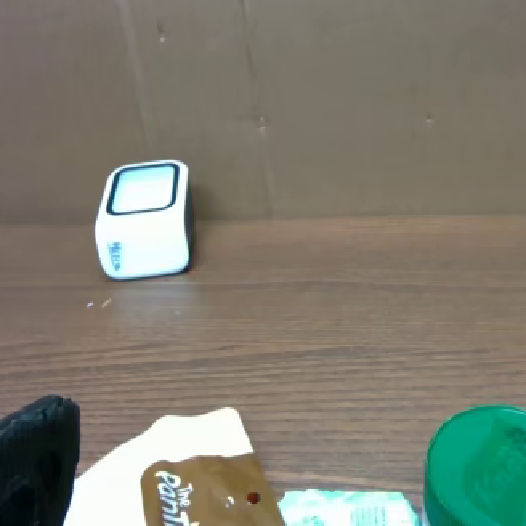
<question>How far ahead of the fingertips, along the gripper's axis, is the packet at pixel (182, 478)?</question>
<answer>119 millimetres.</answer>
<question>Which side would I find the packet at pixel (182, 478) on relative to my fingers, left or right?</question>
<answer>Left.</answer>
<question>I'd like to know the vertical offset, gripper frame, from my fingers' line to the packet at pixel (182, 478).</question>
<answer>155 millimetres down.</answer>
